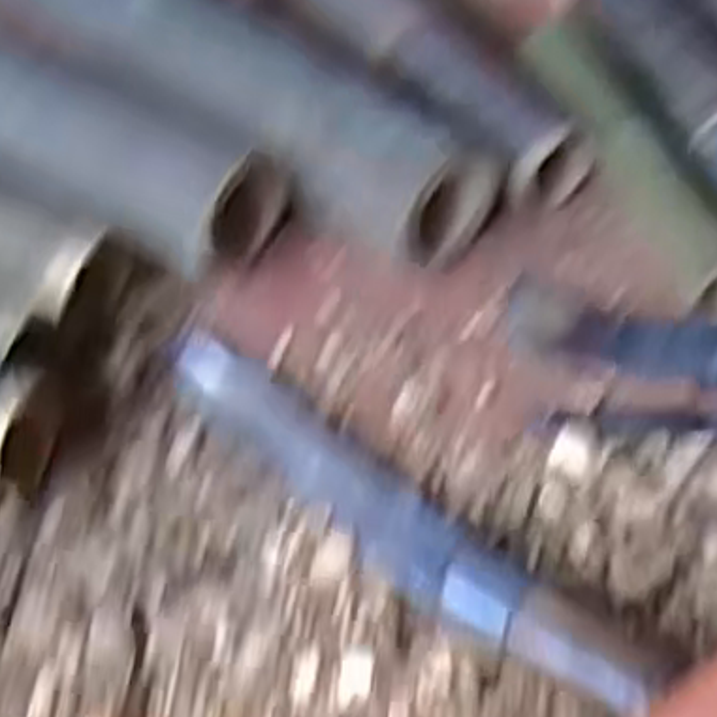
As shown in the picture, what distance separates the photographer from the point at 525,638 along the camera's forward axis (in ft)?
1.786

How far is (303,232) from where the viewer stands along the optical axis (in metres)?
0.710

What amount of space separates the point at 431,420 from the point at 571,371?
3.03 inches

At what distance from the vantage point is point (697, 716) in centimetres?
38.8

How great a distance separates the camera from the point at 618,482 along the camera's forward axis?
24.31 inches

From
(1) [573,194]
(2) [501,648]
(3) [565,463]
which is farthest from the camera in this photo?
(1) [573,194]

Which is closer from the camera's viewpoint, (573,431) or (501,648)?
(501,648)

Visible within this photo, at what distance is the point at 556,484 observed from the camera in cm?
62.4

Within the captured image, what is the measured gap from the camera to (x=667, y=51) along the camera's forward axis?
0.731 m

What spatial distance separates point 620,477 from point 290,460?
0.162 m

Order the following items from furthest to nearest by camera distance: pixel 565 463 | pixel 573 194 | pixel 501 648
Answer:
pixel 573 194, pixel 565 463, pixel 501 648

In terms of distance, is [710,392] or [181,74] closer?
[710,392]

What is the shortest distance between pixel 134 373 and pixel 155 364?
0.57 inches

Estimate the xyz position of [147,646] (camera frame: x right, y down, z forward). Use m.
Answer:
(-0.094, 0.128, 0.568)

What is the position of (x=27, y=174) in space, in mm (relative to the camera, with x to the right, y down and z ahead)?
(-188, -105, 707)

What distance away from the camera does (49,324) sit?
632 millimetres

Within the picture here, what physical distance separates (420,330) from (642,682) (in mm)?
245

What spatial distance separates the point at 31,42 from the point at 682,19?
1.306 feet

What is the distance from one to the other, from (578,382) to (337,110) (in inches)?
7.86

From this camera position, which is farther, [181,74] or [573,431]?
[181,74]

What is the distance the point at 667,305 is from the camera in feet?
2.277

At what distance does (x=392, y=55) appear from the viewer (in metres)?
0.741

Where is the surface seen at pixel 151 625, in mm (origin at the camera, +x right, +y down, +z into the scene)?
(-93, 120, 574)
